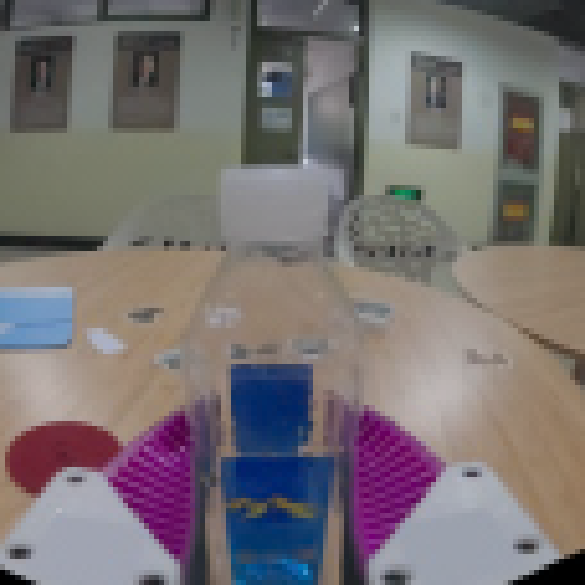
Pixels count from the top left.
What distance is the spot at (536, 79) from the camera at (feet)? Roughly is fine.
14 ft

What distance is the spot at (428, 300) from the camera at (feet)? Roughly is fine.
2 ft

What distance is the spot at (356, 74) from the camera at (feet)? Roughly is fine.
13 ft

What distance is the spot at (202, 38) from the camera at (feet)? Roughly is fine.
12 ft

